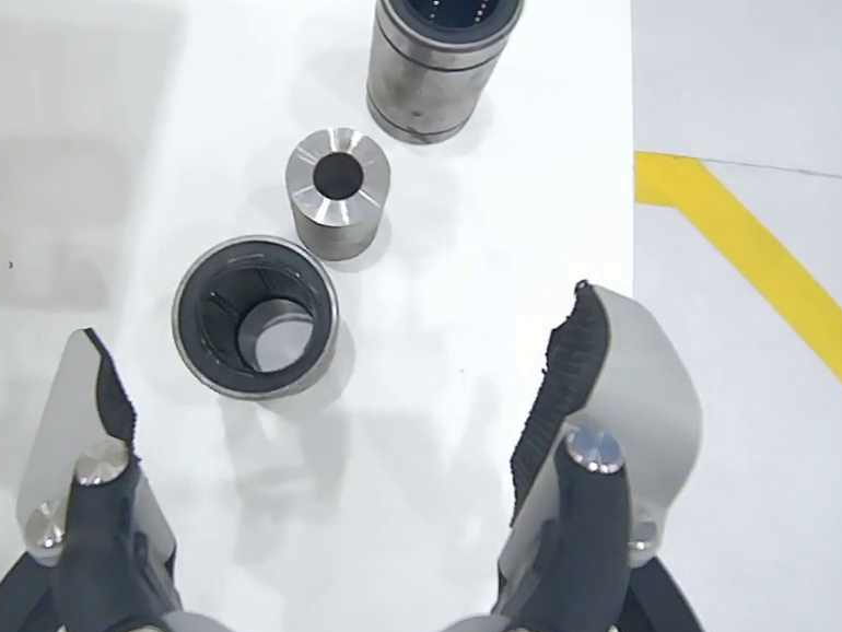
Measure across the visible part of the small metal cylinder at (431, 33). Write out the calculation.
True span: about 4.6 cm
Edges: (374, 26), (505, 42)
Apparent span = sqrt((505 - 374)^2 + (42 - 26)^2) = 132 px
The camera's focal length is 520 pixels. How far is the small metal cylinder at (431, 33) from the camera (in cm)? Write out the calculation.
Depth = focal length * true span / apparent span = 520 * 4.6 / 132 = 18.1 cm
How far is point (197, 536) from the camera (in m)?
0.214
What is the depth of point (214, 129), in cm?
24.0
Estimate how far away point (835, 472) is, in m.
0.809
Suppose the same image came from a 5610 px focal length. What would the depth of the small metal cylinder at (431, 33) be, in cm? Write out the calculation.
Depth = focal length * true span / apparent span = 5610 * 4.6 / 132 = 195.5 cm
